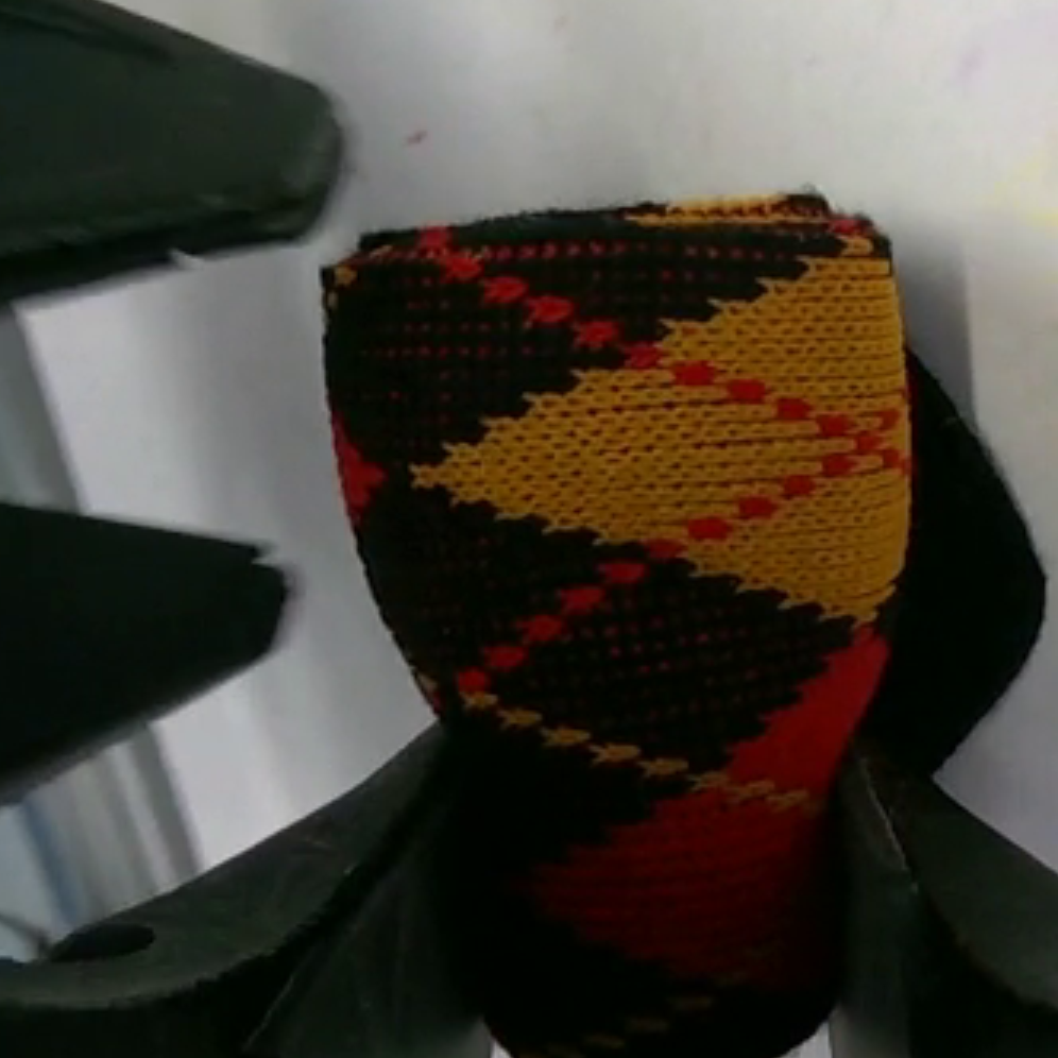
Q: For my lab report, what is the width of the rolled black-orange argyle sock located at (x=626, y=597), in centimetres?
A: ~6cm
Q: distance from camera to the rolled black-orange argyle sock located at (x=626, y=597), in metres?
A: ~0.10m
